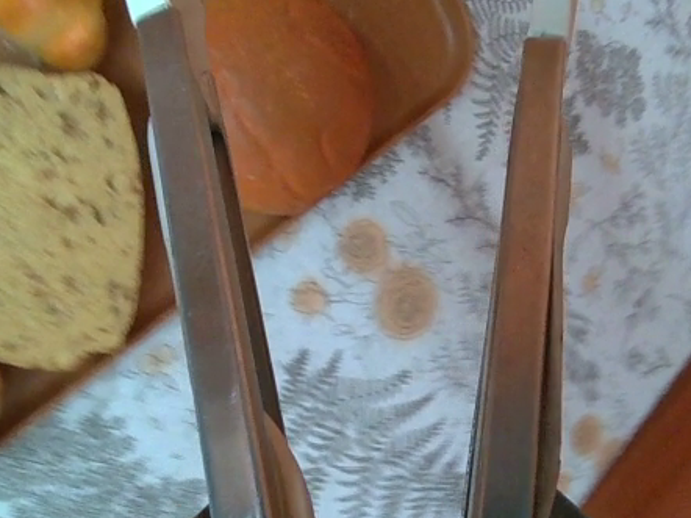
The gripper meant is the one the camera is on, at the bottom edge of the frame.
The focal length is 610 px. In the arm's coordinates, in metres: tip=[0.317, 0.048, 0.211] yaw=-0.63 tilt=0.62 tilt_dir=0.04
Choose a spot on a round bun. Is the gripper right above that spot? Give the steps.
Round bun: pixel (291, 66)
Where the gripper would land: (158, 340)
Error right in the picture ≈ 0.044 m
Error up in the picture ≈ 0.109 m
Picture right, in the arm's axes = (cos(yaw), sin(yaw)) = (cos(-0.63), sin(-0.63)) = (0.808, -0.589)
Picture up, in the arm's axes = (-sin(yaw), cos(yaw)) = (0.589, 0.808)
Move = error right * picture right + error up * picture up = 0.044 * (0.808, -0.589) + 0.109 * (0.589, 0.808) = (0.100, 0.062) m
Target = tip + move = (0.317, 0.048) + (0.100, 0.062) = (0.417, 0.110) m
Length of the move = sqrt(0.100^2 + 0.062^2) = 0.118 m
Lined up (within 0.02 m)? 0.118 >= 0.02, so no
